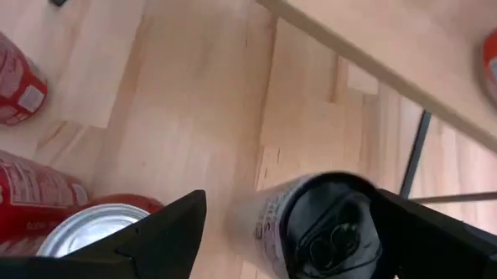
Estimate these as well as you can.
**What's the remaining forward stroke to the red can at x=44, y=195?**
~3.7 centimetres

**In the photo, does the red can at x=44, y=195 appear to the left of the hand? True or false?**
true

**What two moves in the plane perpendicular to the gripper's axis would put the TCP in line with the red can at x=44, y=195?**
13.6 centimetres left, 2.0 centimetres down

